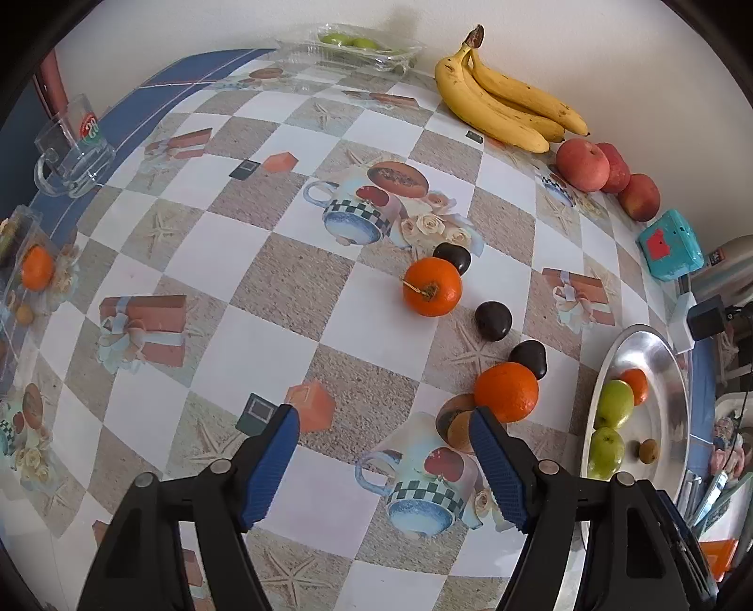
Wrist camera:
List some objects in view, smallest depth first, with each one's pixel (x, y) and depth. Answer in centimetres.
- green fruit: [607, 448], 14.5 cm
- orange fruit: [510, 390], 15.1 cm
- green fruit: [615, 405], 16.3 cm
- orange fruit: [432, 286], 16.3 cm
- red peach: [582, 163], 24.0 cm
- yellow banana bunch: [479, 122], 25.7 cm
- yellow banana bunch: [552, 131], 26.1 cm

